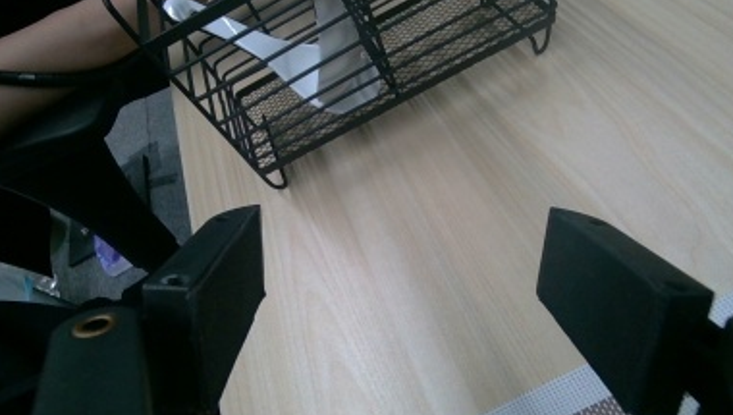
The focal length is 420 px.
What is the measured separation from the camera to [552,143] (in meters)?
0.238

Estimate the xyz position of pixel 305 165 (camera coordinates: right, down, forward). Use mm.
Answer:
(-42, -29, 289)

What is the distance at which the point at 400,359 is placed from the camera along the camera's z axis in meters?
0.208

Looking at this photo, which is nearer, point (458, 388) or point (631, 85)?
point (458, 388)

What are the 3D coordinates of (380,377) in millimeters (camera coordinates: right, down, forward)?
(7, 83, 207)

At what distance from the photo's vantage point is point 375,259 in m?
0.238

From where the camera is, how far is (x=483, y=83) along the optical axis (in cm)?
27.5

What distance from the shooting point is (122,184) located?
461 millimetres

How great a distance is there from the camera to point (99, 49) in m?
0.343

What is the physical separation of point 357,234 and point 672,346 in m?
0.190

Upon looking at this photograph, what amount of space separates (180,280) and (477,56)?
22.6 centimetres

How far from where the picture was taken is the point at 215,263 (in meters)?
0.074

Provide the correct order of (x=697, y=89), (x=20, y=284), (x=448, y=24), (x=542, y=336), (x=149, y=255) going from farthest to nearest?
(x=20, y=284) → (x=149, y=255) → (x=448, y=24) → (x=697, y=89) → (x=542, y=336)

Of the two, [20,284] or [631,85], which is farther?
[20,284]

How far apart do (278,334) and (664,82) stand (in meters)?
0.258

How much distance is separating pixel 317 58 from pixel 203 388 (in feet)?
0.706

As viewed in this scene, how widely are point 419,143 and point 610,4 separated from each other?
0.156 meters

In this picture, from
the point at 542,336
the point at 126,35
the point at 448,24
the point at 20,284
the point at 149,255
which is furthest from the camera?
the point at 20,284

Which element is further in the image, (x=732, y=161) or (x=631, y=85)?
(x=631, y=85)

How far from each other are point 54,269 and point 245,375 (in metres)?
1.421

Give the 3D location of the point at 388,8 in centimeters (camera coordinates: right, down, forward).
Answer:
(1.8, -16.4, 34.2)

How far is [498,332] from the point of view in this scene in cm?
20.0

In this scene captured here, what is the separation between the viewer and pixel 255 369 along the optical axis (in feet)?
0.748
